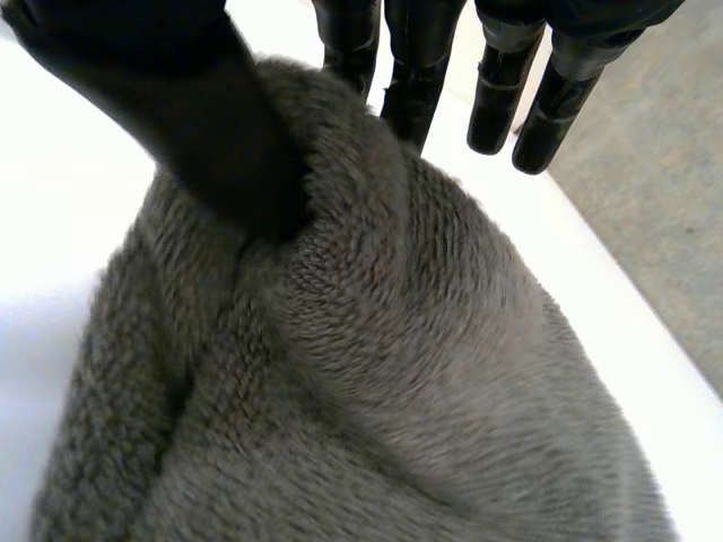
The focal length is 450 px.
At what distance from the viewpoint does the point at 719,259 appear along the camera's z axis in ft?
1.938

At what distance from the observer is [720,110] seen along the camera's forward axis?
0.584m

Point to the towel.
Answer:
[397, 373]

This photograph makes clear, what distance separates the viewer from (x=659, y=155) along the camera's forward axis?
65.9 centimetres

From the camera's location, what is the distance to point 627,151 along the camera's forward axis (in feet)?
2.327

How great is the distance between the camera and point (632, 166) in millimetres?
703
